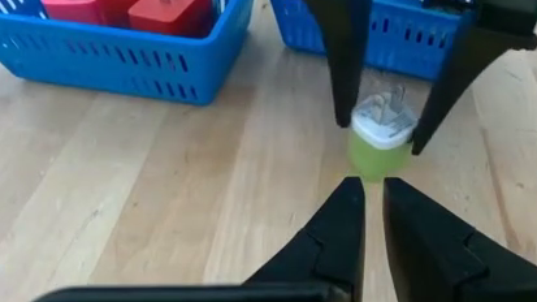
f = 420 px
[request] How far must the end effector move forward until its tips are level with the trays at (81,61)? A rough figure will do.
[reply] 0.13 m
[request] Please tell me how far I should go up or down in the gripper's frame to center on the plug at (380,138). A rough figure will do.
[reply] Down 0.02 m
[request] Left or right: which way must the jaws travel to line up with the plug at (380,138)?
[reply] Right
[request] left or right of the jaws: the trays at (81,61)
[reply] Left
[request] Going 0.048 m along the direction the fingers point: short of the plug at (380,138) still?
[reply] Yep
